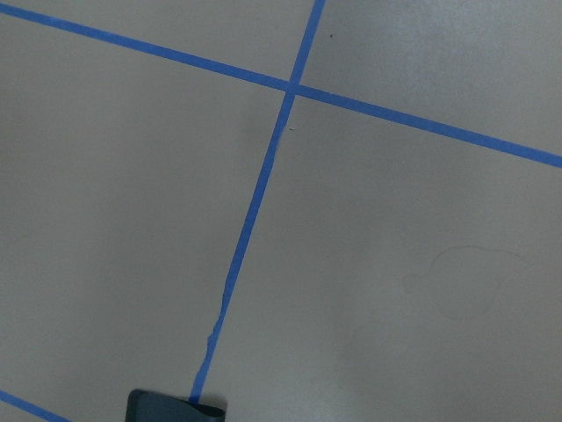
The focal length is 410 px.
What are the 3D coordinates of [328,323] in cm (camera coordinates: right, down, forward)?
(4.5, 10.9, 38.6)

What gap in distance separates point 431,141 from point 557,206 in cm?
12.2

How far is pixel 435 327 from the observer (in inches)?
14.64

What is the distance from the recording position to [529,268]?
36.0 cm

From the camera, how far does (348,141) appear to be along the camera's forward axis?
383mm

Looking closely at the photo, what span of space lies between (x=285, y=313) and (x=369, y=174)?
0.508ft

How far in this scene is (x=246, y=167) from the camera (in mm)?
398

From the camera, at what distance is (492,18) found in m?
0.365

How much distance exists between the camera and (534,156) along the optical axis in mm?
360

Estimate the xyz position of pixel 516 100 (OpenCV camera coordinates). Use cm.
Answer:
(21.1, -9.7, 36.2)

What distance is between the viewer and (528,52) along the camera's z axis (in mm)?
360

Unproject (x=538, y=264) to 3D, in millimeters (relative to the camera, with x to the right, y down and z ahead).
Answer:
(229, 49, 359)

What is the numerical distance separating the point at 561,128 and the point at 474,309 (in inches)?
7.01

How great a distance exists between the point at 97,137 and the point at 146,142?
0.055m

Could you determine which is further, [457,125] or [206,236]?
[206,236]

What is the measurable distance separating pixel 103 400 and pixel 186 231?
19.8 centimetres

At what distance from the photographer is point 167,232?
1.342ft

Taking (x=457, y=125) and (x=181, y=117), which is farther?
(x=181, y=117)

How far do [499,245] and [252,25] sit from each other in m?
0.311

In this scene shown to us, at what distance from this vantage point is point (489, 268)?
365 mm

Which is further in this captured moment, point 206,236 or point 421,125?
point 206,236
